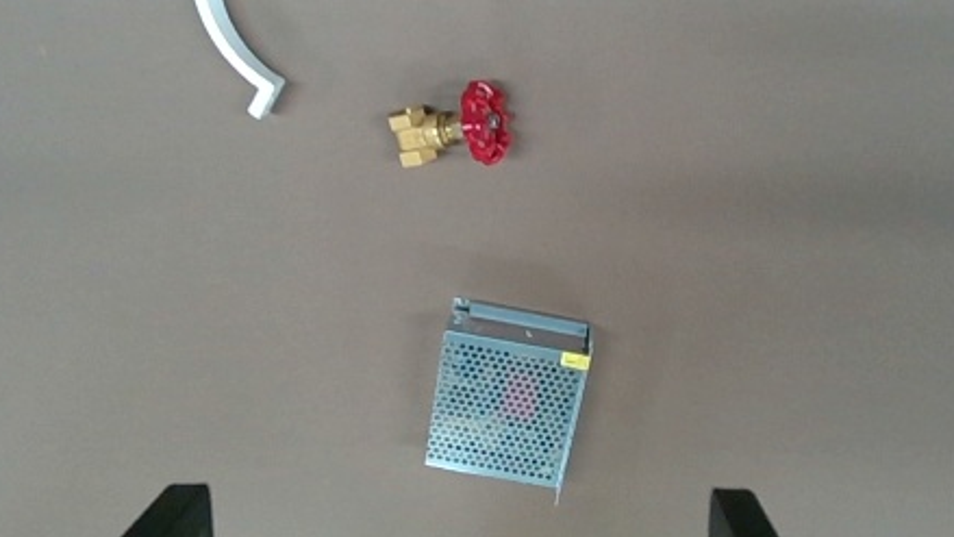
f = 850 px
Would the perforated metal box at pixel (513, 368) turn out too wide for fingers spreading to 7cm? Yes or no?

Yes

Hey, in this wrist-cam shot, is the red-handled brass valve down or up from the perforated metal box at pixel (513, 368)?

Up

